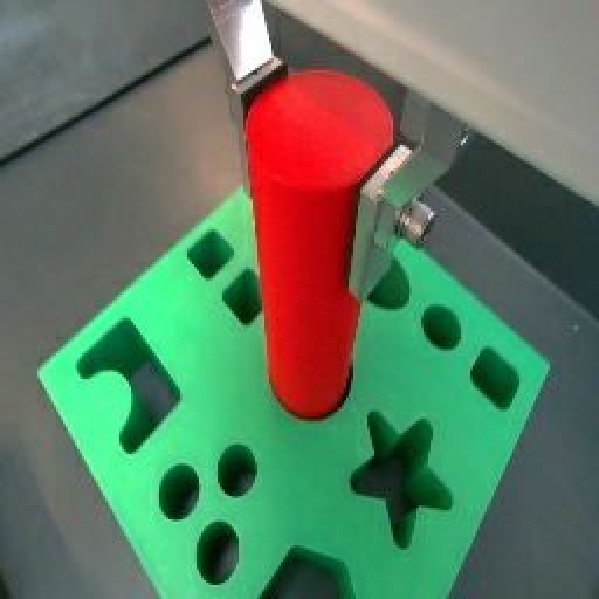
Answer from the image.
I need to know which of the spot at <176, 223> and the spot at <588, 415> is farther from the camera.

The spot at <176, 223>.

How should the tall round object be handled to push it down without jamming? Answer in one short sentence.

Keep it upright and lined up with its hole, and push it straight down gently.

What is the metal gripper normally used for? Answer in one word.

Grasping

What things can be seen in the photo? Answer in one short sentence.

A red cylinder, a green board with holes of various shapes, and metal gripper fingers over a dark grey surface.

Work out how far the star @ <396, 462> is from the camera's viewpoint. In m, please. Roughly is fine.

0.25 metres.

